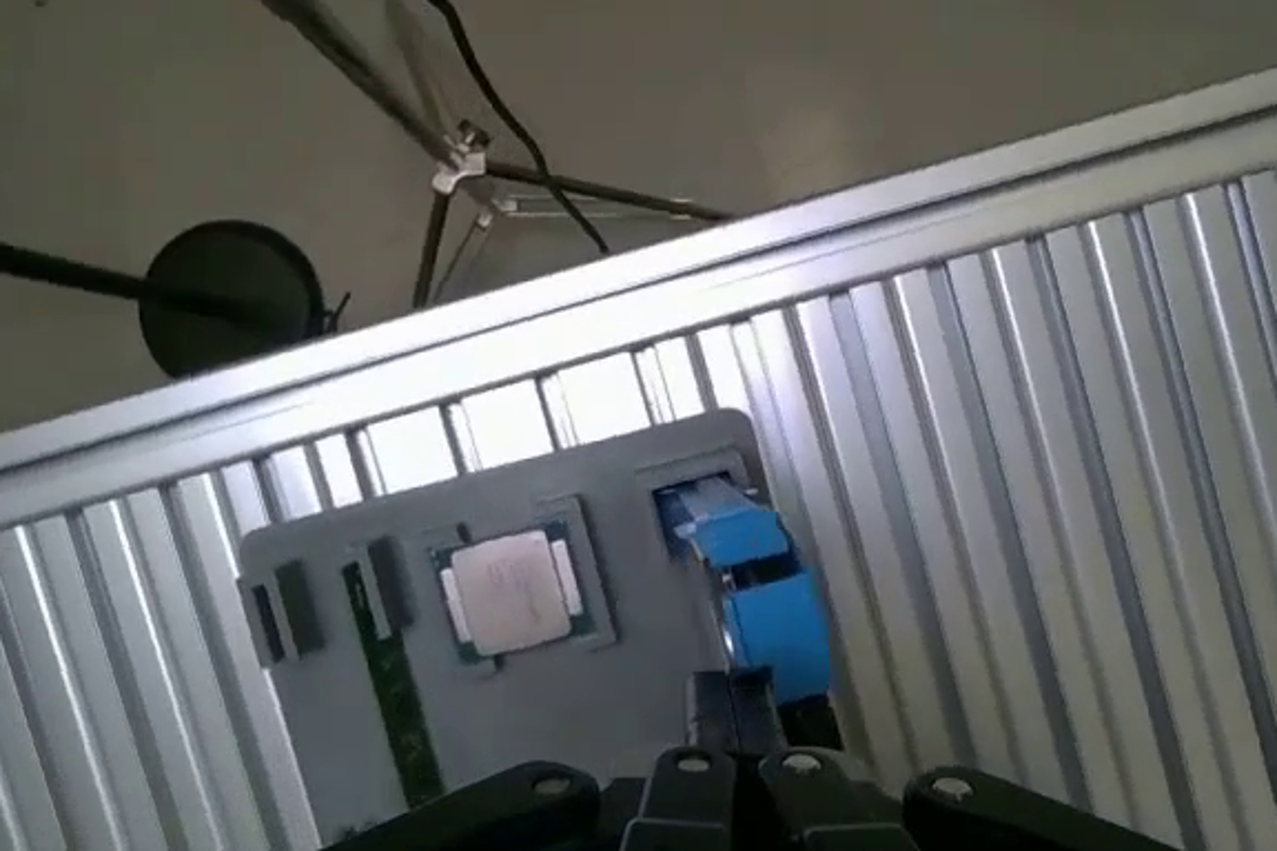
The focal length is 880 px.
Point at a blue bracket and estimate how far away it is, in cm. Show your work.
Position in the image: (772, 612)
Endpoints: (720, 604), (798, 562)
Apparent size = sqrt((798 - 720)^2 + (604 - 562)^2) = 89 px
Physical size ≈ 2.0 cm
Depth = focal length * physical size / apparent size = 880 * 2.0 / 89 = 19.8 cm
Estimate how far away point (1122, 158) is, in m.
0.348
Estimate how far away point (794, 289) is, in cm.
34.6
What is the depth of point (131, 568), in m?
0.348
